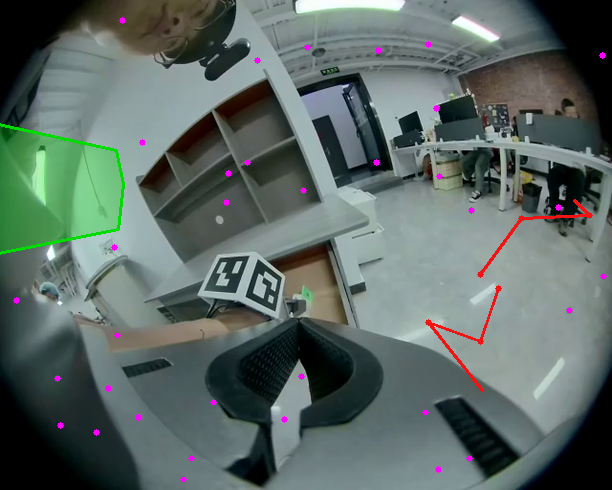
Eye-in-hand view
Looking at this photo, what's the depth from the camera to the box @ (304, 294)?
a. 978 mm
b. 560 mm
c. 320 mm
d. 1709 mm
c

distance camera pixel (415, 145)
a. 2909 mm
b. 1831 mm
b

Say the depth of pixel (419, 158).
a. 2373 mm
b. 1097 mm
a

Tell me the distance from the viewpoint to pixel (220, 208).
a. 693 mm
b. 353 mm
a

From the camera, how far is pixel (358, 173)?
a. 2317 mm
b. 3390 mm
b

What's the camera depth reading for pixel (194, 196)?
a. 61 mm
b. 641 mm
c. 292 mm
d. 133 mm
b

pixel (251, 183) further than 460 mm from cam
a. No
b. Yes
b

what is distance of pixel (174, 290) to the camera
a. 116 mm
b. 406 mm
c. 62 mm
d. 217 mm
b

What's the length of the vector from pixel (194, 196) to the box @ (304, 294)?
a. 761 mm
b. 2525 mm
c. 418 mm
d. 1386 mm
a

